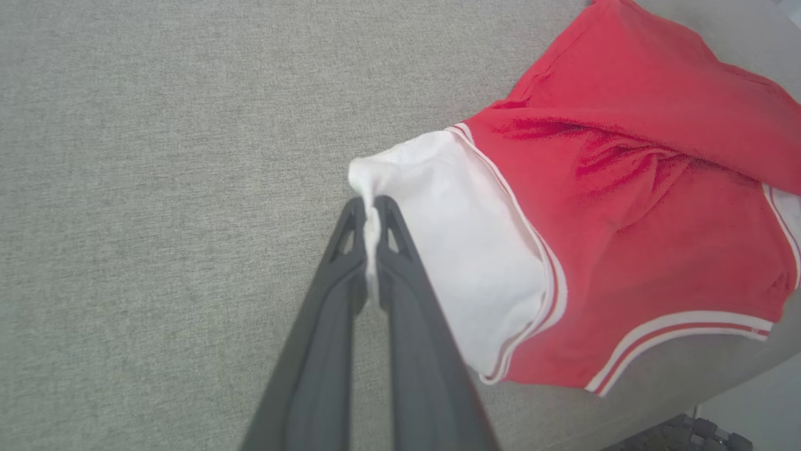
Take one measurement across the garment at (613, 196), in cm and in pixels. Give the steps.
Actual size ≈ 21.2 cm
Opposite edges: (525, 73), (711, 333)
Size in pixels = √((711 − 525)² + (333 − 73)²) = 320 px
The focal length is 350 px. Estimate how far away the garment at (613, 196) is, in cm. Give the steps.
Distance from the camera = focal length × actual size / size in pixels = 350 × 21.2 / 320 = 23.2 cm
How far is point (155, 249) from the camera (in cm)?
17.8
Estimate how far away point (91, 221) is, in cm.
17.8
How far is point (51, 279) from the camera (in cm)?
16.5
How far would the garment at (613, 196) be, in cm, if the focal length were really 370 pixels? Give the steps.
Distance from the camera = focal length × actual size / size in pixels = 370 × 21.2 / 320 = 24.5 cm
